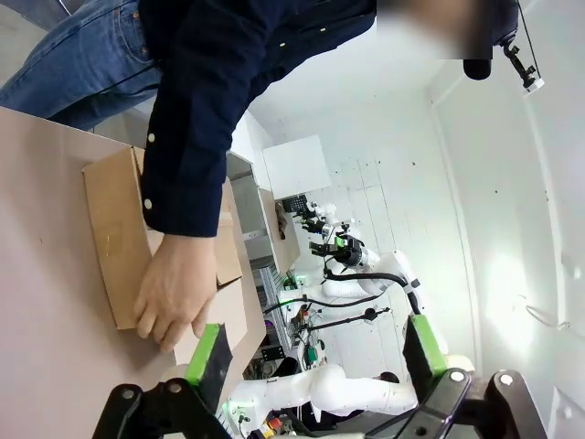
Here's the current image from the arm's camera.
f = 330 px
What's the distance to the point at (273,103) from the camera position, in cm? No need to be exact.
about 280 centimeters

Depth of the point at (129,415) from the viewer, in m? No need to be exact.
about 0.08 meters

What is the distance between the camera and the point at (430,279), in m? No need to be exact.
about 3.12 meters

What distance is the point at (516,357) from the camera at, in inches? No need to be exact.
about 97 inches

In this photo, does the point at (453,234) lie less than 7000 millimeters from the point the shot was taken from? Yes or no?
yes

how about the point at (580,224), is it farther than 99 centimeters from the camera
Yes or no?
yes

